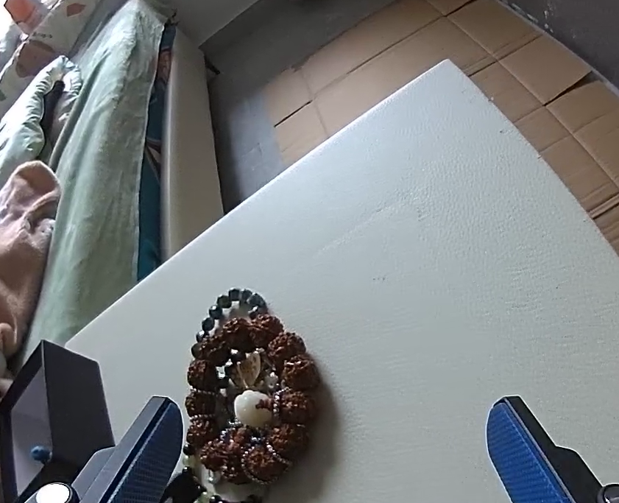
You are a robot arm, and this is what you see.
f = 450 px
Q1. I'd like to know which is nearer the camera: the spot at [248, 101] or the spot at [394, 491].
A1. the spot at [394, 491]

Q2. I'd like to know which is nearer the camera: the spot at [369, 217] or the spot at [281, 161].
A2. the spot at [369, 217]

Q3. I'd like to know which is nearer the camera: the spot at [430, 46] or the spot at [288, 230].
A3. the spot at [288, 230]

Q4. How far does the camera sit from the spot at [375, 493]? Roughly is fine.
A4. 179 mm

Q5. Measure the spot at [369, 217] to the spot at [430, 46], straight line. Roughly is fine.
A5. 903 mm

